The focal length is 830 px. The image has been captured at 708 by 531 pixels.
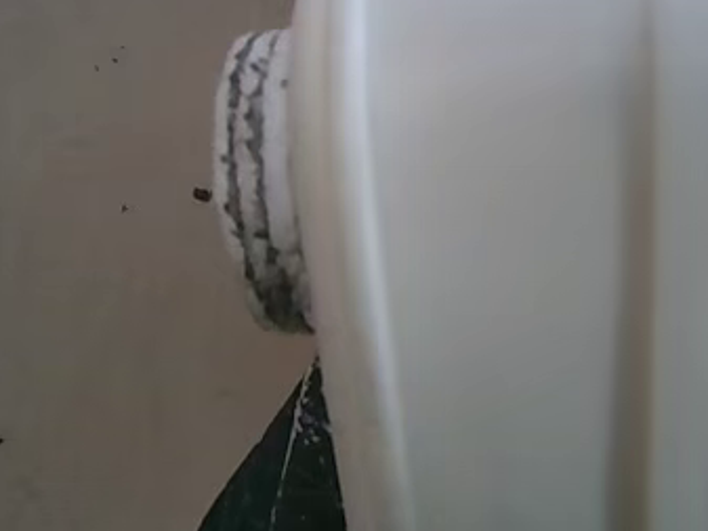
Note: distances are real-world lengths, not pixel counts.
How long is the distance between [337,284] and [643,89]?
2.5 cm

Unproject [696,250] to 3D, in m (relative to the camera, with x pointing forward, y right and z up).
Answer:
(0.054, 0.023, 0.001)

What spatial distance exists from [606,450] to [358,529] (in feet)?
0.060

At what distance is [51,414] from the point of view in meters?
0.108

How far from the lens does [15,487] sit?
0.102 m

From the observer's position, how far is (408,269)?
0.057 meters

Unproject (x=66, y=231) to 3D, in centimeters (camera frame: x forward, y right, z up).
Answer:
(11.5, -3.8, 0.4)

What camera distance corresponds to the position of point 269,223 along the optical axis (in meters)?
0.065

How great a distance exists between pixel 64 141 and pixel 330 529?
0.246 ft

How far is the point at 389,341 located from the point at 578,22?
0.025 metres

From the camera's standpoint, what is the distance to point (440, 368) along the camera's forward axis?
2.22 inches

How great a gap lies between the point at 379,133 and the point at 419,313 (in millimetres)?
13

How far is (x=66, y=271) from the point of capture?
0.373ft

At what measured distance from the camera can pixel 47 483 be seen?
105 millimetres

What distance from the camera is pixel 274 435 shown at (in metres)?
0.077

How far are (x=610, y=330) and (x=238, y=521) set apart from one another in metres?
0.034

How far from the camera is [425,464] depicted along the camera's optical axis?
56 millimetres

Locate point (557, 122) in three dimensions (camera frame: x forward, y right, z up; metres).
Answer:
(0.055, 0.014, 0.010)
